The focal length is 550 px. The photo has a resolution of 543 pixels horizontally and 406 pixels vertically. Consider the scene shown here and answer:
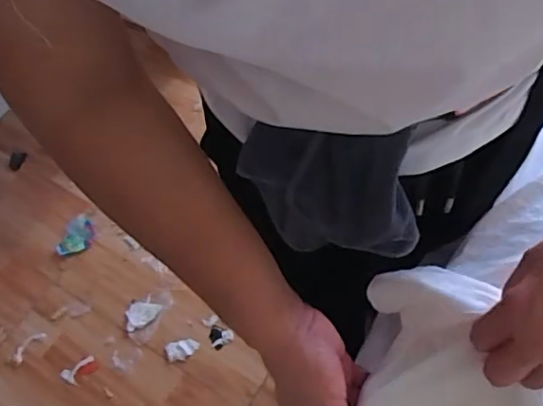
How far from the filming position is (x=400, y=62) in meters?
0.263

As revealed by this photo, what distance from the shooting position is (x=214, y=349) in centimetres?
124.3

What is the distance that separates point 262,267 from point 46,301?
1.118 metres

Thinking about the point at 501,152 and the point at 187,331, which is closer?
the point at 501,152

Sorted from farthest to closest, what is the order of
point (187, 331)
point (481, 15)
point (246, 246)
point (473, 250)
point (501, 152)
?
point (187, 331), point (473, 250), point (501, 152), point (246, 246), point (481, 15)

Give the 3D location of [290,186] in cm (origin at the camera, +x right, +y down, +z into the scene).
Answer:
(1.4, -1.3, 42.8)

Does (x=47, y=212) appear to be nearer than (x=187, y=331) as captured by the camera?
No

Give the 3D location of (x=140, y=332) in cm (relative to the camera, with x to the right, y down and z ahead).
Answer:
(-30.1, 29.7, 126.6)

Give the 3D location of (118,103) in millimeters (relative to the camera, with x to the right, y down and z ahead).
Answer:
(-94, -61, 338)

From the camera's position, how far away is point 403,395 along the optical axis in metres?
0.419

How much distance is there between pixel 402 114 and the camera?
0.309 meters

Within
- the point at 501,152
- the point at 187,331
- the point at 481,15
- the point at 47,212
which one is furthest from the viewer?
the point at 47,212

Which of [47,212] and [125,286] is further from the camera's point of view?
[47,212]

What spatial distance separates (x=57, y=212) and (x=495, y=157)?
1.272 m

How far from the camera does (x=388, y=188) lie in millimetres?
368

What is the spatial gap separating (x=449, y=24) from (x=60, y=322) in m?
1.293

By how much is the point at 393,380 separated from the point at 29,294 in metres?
1.174

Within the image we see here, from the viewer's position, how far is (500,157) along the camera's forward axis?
468 millimetres

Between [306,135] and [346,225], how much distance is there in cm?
8.1

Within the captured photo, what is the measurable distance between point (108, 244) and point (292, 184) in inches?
42.01

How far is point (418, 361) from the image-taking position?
1.392 feet

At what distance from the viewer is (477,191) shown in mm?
502

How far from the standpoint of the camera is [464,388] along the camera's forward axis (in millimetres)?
407
